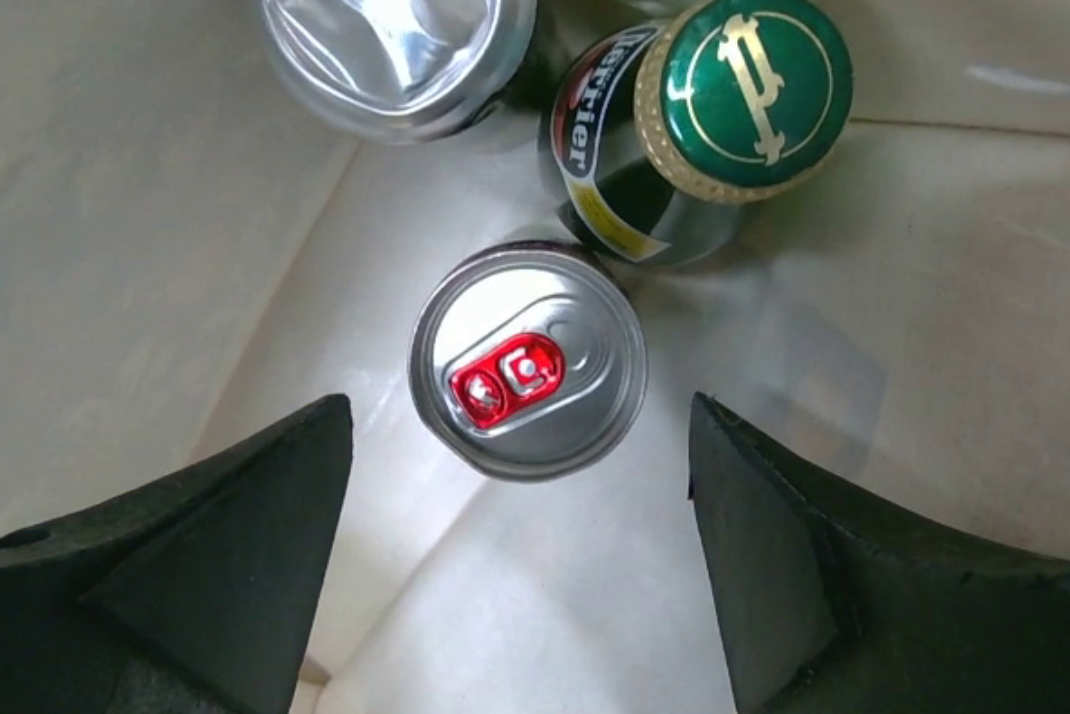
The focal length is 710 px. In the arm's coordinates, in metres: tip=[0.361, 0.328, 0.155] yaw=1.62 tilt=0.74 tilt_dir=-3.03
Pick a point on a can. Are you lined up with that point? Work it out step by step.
Can: pixel (525, 357)
Going straight down, the gripper lands at: (519, 407)
Offset right in the image: about 0.002 m
Offset up in the image: about 0.011 m
Image right, in the arm's axes = (cos(yaw), sin(yaw)) = (cos(1.62), sin(1.62)) = (-0.049, 0.999)
Image up, in the arm's axes = (-sin(yaw), cos(yaw)) = (-0.999, -0.049)
Move = offset right * image right + offset up * image up = 0.002 * (-0.049, 0.999) + 0.011 * (-0.999, -0.049) = (-0.011, 0.001) m
Target = tip + move = (0.361, 0.328) + (-0.011, 0.001) = (0.350, 0.329) m
Length of the move = sqrt((-0.011)^2 + 0.001^2) = 0.011 m
Lined up (within 0.02 m)? 0.011 < 0.02, so yes
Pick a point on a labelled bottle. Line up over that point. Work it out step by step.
Labelled bottle: pixel (685, 122)
Going straight down, the gripper lands at: (519, 407)
Offset right in the image: about 0.029 m
Offset up in the image: about 0.053 m
Image right, in the arm's axes = (cos(yaw), sin(yaw)) = (cos(1.62), sin(1.62)) = (-0.049, 0.999)
Image up, in the arm's axes = (-sin(yaw), cos(yaw)) = (-0.999, -0.049)
Move = offset right * image right + offset up * image up = 0.029 * (-0.049, 0.999) + 0.053 * (-0.999, -0.049) = (-0.054, 0.026) m
Target = tip + move = (0.361, 0.328) + (-0.054, 0.026) = (0.307, 0.354) m
Length of the move = sqrt((-0.054)^2 + 0.026^2) = 0.060 m
Lined up already (within 0.02 m)? 0.060 >= 0.02, so no
